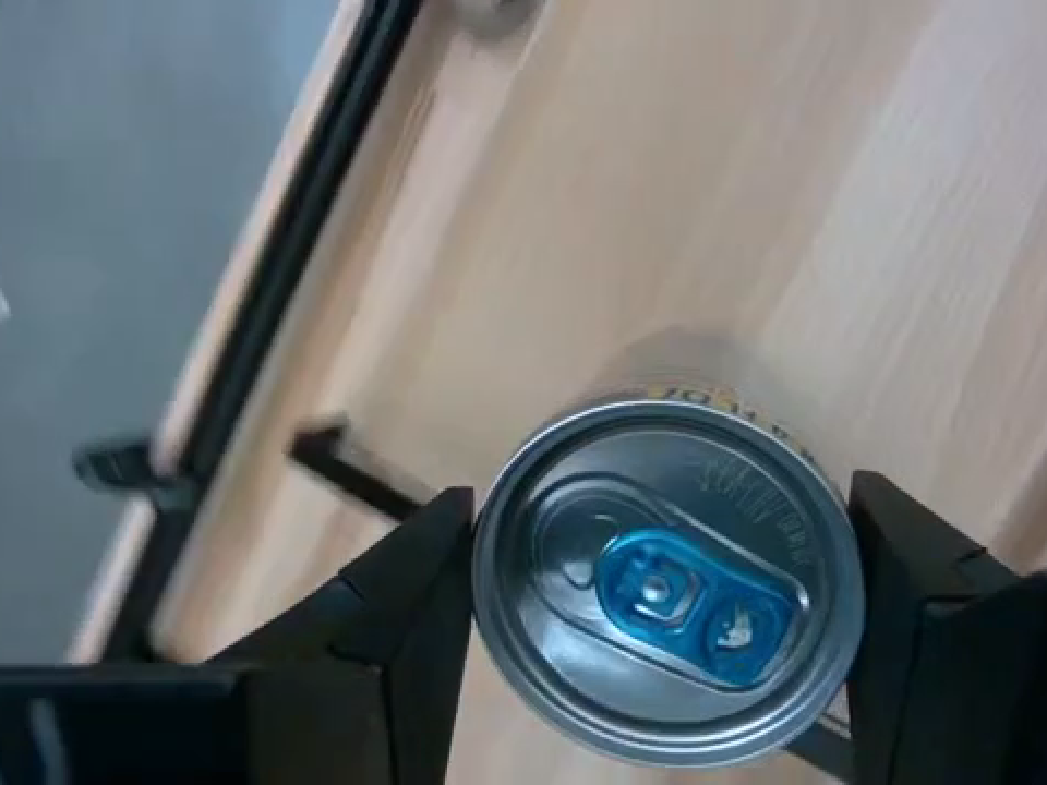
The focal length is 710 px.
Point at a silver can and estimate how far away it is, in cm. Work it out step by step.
Pixel: (668, 596)
Endpoints: (509, 680), (819, 472)
Apparent size = sqrt((819 - 509)^2 + (680 - 472)^2) = 373 px
Physical size ≈ 4.4 cm
Distance from the camera = focal length * physical size / apparent size = 710 * 4.4 / 373 = 8.4 cm
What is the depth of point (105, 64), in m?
1.153
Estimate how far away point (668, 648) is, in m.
0.083
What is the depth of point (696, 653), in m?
0.083
